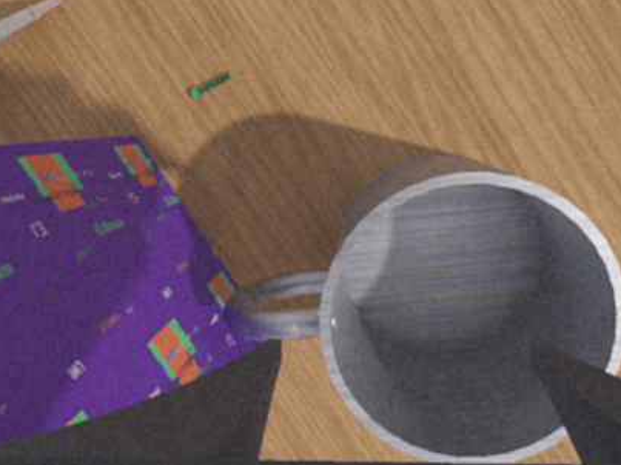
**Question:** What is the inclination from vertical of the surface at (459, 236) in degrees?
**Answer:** 90

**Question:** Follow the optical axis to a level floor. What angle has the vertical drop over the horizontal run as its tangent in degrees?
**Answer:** 78

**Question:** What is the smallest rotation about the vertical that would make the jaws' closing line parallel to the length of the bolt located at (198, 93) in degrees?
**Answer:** 27

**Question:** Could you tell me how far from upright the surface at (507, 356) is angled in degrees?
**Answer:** 0

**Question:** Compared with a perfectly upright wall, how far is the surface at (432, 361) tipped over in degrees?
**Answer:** 1

